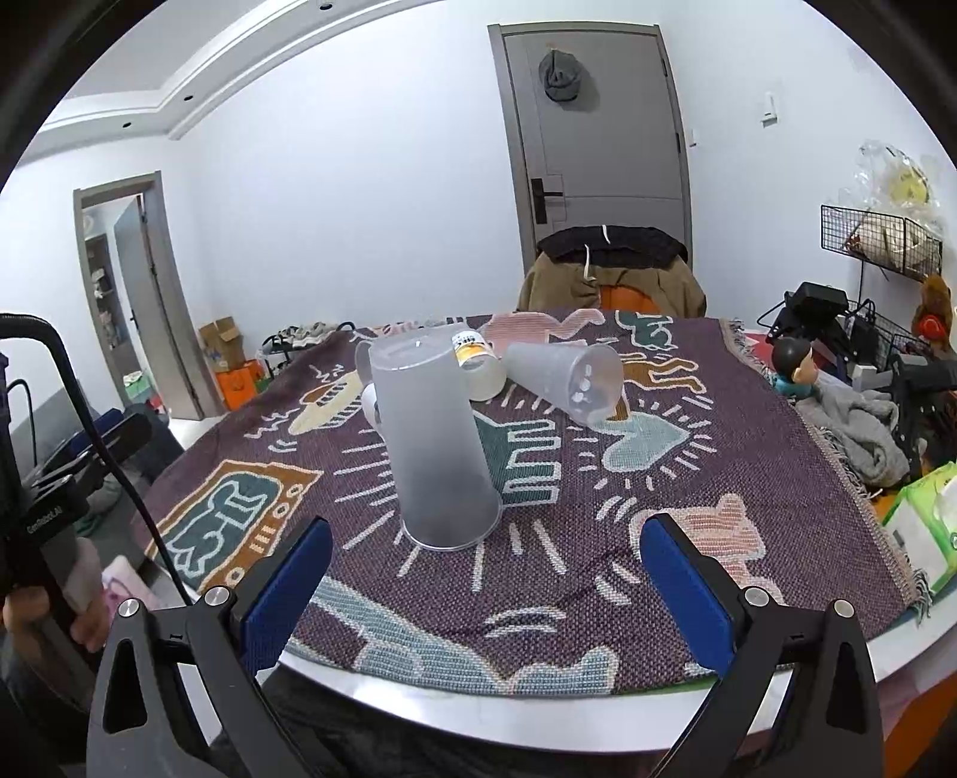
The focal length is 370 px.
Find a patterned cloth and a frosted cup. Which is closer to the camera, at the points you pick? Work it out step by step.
Patterned cloth: pixel (553, 606), depth ≈ 21.0 cm
Frosted cup: pixel (579, 376), depth ≈ 35.6 cm
Compare the depths: 21.0 < 35.6
Answer: patterned cloth
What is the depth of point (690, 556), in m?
0.079
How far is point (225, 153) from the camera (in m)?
1.535
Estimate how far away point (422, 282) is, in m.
1.897
